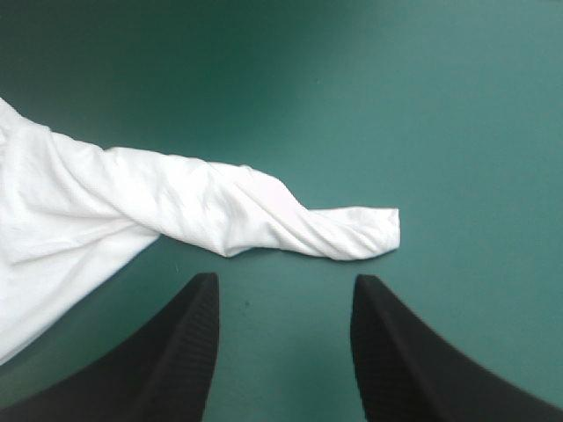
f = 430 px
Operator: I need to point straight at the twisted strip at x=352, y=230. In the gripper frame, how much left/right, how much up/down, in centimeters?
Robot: 6.2 right, 9.9 down
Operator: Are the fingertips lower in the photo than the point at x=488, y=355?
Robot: no
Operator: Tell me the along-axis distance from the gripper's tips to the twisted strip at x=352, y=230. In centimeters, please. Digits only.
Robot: 24.9
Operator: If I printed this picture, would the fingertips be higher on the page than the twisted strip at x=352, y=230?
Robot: no
